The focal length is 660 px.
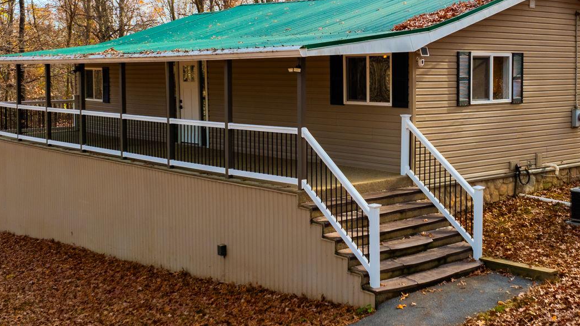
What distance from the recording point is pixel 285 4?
17902 mm

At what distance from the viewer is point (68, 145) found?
15.2 meters

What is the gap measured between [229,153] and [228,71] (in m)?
1.28

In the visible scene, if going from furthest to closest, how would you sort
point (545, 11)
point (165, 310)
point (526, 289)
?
1. point (545, 11)
2. point (165, 310)
3. point (526, 289)

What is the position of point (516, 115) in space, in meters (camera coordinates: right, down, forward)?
(4.38, -0.92, 12.41)

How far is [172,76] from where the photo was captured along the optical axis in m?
15.0

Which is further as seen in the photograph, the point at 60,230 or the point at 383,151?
the point at 60,230

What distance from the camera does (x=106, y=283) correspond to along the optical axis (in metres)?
12.0

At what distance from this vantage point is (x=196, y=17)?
2046cm

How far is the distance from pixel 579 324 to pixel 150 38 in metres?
14.4

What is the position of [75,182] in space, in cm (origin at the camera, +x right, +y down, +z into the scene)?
(-470, 40, 1491)

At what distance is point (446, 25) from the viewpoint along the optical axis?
10.5 metres

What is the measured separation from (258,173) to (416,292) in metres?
3.06

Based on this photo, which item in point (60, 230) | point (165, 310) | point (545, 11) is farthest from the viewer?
point (60, 230)

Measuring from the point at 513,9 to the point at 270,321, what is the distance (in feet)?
24.6

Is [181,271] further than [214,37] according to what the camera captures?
No

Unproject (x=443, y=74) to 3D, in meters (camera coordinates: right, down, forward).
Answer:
(2.64, -1.52, 11.08)

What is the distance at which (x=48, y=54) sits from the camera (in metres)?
16.8

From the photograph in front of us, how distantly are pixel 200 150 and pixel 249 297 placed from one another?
4.45 metres

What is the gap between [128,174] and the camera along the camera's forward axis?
13.0 metres

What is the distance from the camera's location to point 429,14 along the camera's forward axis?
1101 centimetres

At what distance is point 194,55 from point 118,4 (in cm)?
2265
